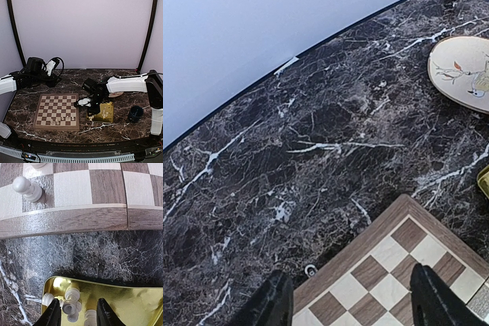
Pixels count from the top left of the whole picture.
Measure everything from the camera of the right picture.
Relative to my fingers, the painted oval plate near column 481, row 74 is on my right.
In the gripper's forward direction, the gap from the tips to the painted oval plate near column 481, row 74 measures 37.5 centimeters.
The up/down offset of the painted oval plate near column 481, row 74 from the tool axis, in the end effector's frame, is 1.3 centimeters up.
